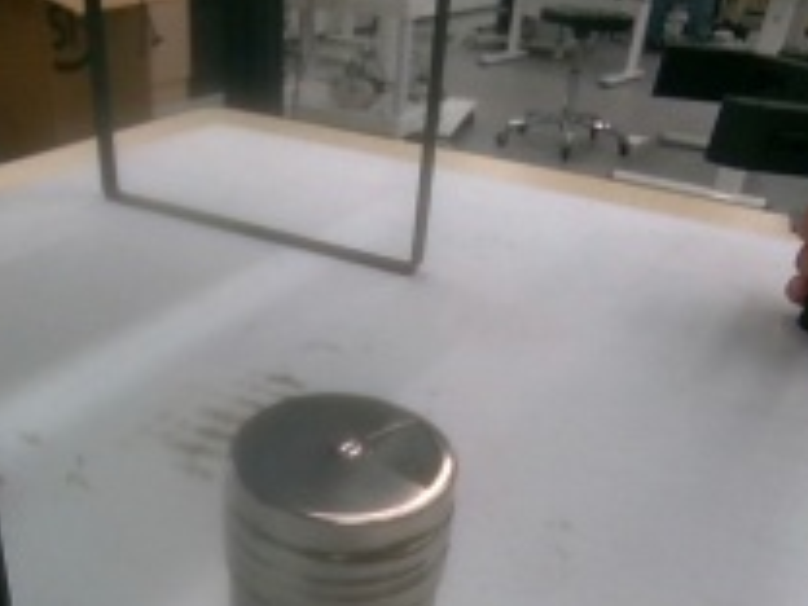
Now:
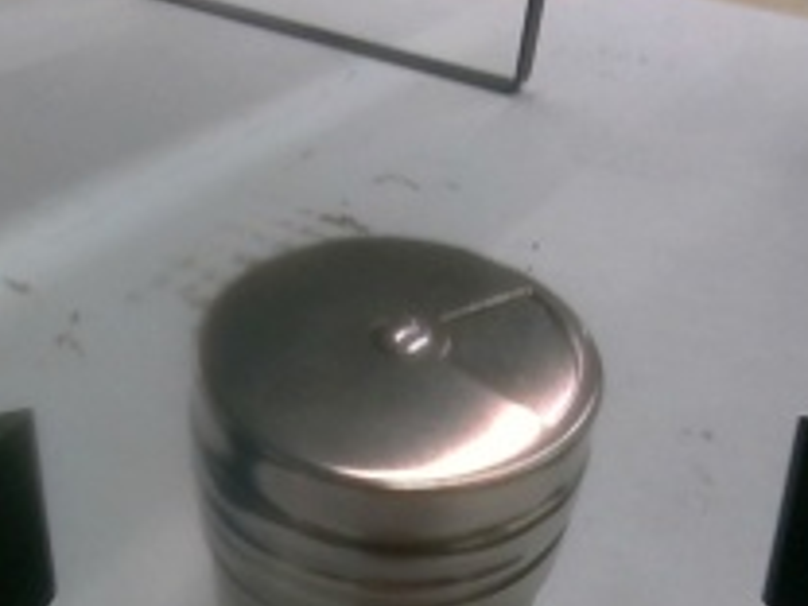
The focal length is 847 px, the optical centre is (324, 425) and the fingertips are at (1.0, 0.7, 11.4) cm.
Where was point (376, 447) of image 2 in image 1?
[333, 503]
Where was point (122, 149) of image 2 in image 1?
[100, 327]
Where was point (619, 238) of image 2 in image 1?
[497, 385]
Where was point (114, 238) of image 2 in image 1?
[103, 398]
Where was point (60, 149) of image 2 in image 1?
[49, 328]
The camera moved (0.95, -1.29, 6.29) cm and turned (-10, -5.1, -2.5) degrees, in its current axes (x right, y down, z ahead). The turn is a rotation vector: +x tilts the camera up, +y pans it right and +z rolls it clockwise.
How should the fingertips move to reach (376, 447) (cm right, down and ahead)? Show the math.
Match in image 1: (333, 503)
Lens distortion: small
Without the rotation = (333, 503) rotated by (10, 5.1, 2.5) degrees = (409, 357)
Parallax in y = 357 - 447 = -90 px
Pixels from centre = 357 - 425 = -68 px
Depth = (focal length * move down - pixels from centre * move ahead) / parallax = (847 * (-1.29) - (-68) * 6.29) / (-90) = (-1092.63 - (-427.72)) / (-90) = -664.91 / (-90) = 7.4 cm
Right of the camera = (x - centre x) * depth / focal length = (376 - 324) * 7.4 / 847 = 0.5 cm
Down from the camera = (y - centre y) * depth / focal length = (447 - 425) * 7.4 / 847 = 0.2 cm
Offset = (right, down, depth) - fingertips = (0.5, 0.2, 7.4) - (1.0, 0.7, 11.4) = (-0.5, -0.5, -4.0) cm
Between the fingers? maybe
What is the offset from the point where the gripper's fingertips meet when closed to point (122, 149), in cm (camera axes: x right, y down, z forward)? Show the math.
Match in image 1: (100, 327)
Lens distortion: small
Without the rotation = (100, 327) rotated by (10, 5.1, 2.5) degrees = (180, 168)
Parallax in x = 180 - 122 = 58 px
Pixels from centre = 180 - 324 = -144 px
Depth = (focal length * move right - pixels from centre * move ahead) / parallax = (847 * 0.95 - (-144) * 6.29) / 58 = (804.65 - (-905.76)) / 58 = 1710.41 / 58 = 29.5 cm
Right of the camera = (x - centre x) * depth / focal length = (122 - 324) * 29.5 / 847 = -7.0 cm
Down from the camera = (y - centre y) * depth / focal length = (149 - 425) * 29.5 / 847 = -9.6 cm
Offset = (right, down, depth) - fingertips = (-7.0, -9.6, 29.5) - (1.0, 0.7, 11.4) = (-8.0, -10.3, 18.1) cm
Between the fingers? no
